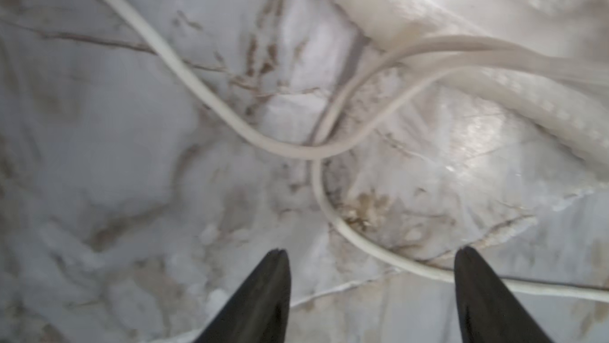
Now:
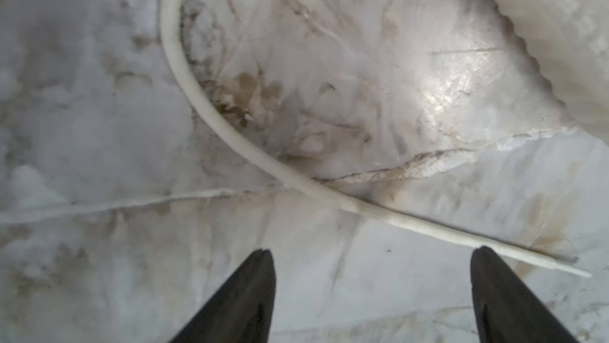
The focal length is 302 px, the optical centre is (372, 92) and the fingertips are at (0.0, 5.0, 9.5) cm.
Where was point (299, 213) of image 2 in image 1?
[410, 290]
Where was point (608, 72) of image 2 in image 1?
out of view
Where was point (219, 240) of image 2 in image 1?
[351, 325]
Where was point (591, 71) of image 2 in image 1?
[607, 157]
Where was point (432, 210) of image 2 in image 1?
[513, 269]
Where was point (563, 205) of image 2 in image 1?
out of view
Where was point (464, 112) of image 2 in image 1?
[521, 187]
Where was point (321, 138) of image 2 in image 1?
[420, 229]
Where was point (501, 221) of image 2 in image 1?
[571, 268]
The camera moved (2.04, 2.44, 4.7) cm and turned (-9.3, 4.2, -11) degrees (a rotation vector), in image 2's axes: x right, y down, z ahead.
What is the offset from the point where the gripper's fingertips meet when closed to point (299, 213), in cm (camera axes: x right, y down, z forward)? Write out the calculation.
In image 1: (410, 290)
Lens distortion: small
With the camera's turn undone = (410, 290) rotated by (9.3, -4.2, 11) degrees = (355, 227)
Disparity in x = 355 - 299 = 56 px
Pixels from centre = 355 - 372 = -17 px
Depth = (focal length * move right - pixels from centre * move ahead) / disparity = (302 * 2.04 - (-17) * 4.7) / 56 = (616.08 - (-79.9)) / 56 = 695.98 / 56 = 12.4 cm
Right of the camera ~ -3.0 cm
Down from the camera ~ 4.6 cm
Offset = (right, down, depth) - fingertips = (-3.0, 4.6, 12.4) - (0.0, 5.0, 9.5) = (-3.0, -0.4, 2.9) cm
Between the fingers? no
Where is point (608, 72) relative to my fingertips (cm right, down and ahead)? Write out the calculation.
In image 1: out of view, so can't triangulate
Depth ~ 7.6 cm
Right of the camera = (x - centre x) * depth / focal length = (608 - 372) * 7.6 / 302 = 5.9 cm
Down from the camera = (y - centre y) * depth / focal length = (72 - 92) * 7.6 / 302 = -0.5 cm
Offset = (right, down, depth) - fingertips = (5.9, -0.5, 7.6) - (0.0, 5.0, 9.5) = (5.9, -5.5, -1.9) cm
Between the fingers? no
